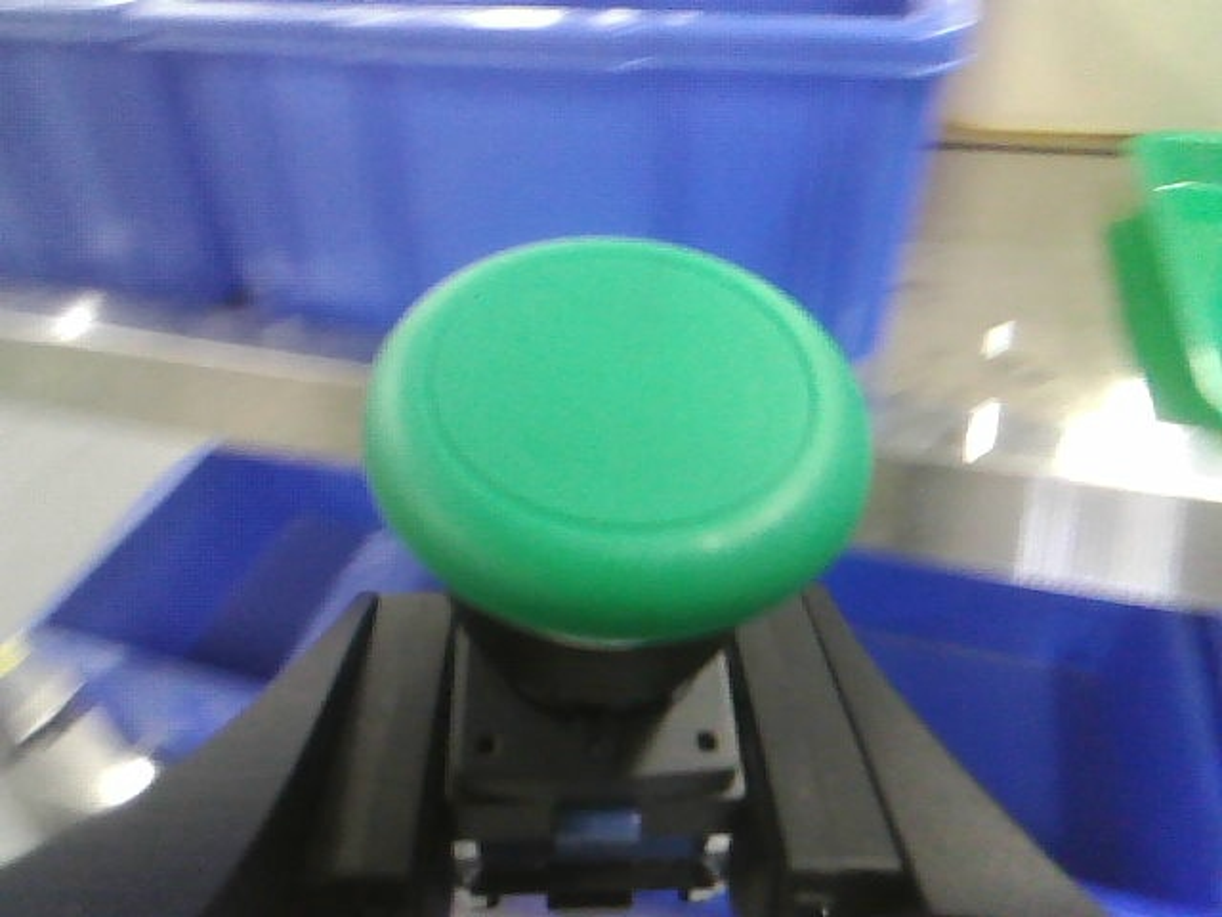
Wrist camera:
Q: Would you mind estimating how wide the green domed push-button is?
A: 1.7 in
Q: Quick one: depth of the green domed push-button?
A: 3.0 in
